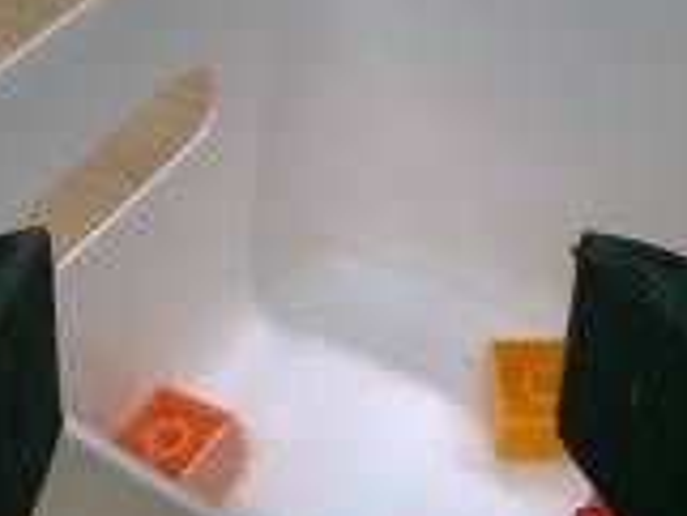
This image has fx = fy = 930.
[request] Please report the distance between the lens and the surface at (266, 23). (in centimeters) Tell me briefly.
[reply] Looking through the camera, the surface at (266, 23) is about 28cm away.
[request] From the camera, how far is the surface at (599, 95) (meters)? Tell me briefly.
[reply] From where the picture was taken, the surface at (599, 95) is about 0.27m away.
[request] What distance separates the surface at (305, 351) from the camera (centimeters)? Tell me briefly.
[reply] Measured from the camera, the surface at (305, 351) is 33cm away.
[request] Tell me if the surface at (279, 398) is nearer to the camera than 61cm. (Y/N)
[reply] Y
